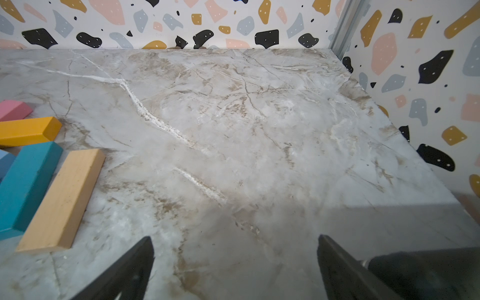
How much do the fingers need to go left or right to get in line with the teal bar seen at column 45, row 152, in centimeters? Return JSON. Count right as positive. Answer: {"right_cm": -20.0}
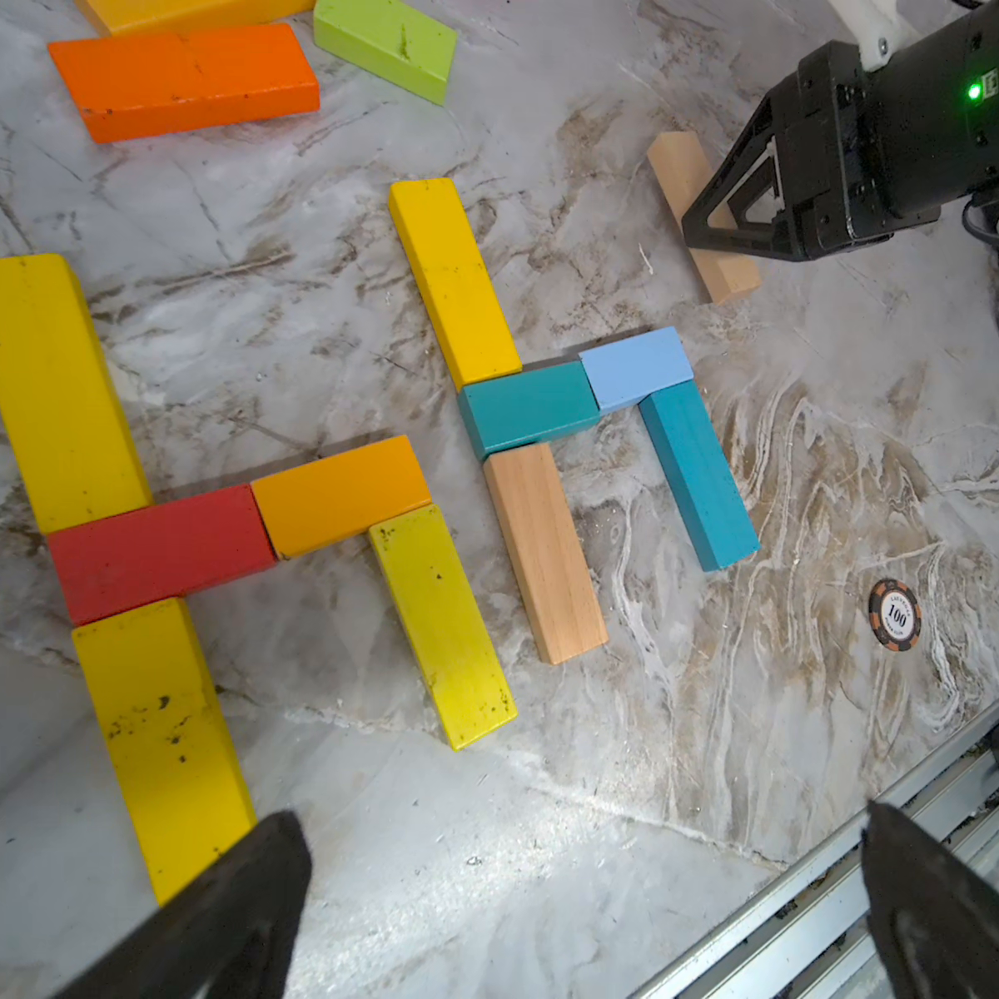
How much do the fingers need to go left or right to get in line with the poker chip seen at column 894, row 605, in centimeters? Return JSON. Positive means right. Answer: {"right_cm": 18.8}
